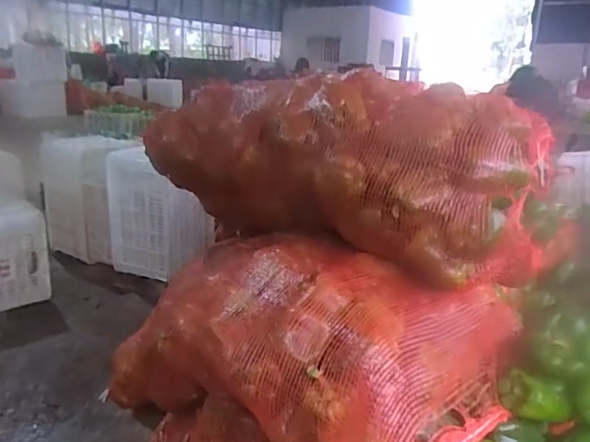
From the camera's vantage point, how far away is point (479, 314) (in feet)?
2.609

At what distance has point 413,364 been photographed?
0.658 meters

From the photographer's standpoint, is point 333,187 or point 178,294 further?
point 178,294

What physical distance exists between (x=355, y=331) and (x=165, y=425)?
1.981 ft

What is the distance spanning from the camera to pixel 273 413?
685mm

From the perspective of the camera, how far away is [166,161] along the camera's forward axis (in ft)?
3.402

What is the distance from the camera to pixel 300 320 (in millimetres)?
712

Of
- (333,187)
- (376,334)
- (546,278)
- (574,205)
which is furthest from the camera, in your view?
(574,205)

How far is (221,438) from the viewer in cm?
78.2

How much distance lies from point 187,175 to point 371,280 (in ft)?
1.504

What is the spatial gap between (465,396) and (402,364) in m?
0.115

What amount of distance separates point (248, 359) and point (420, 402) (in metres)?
0.231

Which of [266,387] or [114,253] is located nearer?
[266,387]

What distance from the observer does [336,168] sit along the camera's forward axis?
2.625 feet

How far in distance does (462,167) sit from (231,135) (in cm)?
43.2

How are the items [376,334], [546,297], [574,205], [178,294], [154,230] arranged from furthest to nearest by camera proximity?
[574,205] > [154,230] > [546,297] > [178,294] > [376,334]

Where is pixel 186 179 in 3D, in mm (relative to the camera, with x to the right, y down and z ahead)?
(-220, -85, 1062)

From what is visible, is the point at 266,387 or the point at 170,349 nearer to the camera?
the point at 266,387

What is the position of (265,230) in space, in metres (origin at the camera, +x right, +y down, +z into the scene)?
(-0.058, 0.018, 1.042)

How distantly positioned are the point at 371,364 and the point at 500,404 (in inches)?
9.58

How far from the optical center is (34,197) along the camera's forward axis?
7.757 ft

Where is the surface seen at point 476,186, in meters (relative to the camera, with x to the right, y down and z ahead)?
(0.264, -0.051, 0.764)

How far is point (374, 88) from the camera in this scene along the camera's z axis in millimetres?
892
